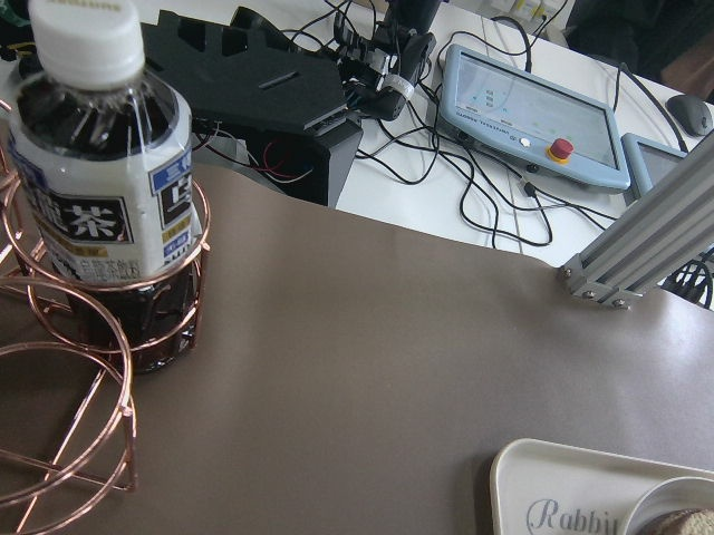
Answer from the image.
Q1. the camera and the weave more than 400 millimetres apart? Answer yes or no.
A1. not visible

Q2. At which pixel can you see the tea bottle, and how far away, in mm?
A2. <96, 191>, 177 millimetres

